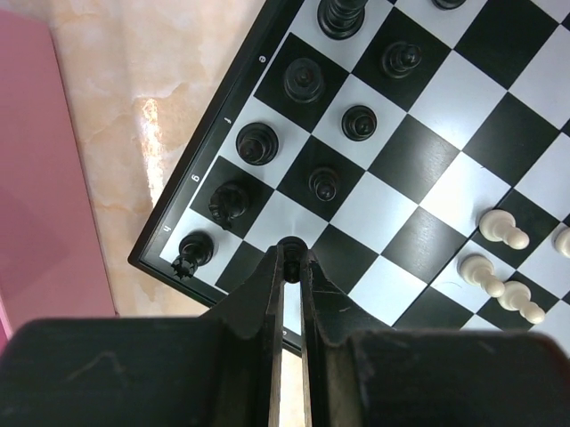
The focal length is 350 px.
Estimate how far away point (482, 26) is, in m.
0.14
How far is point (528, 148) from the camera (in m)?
0.16
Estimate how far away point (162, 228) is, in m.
0.18
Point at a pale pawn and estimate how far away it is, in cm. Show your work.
Position in the image: (497, 224)
Edges: (480, 219), (527, 236)
Apparent size = √((527 - 480)² + (236 - 219)²) = 50 px
Physical size ≈ 2.2 cm
Distance = focal length · physical size / apparent size = 350 · 2.2 / 50 = 15.4 cm
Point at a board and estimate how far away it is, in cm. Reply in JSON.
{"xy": [469, 140], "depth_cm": 16.0}
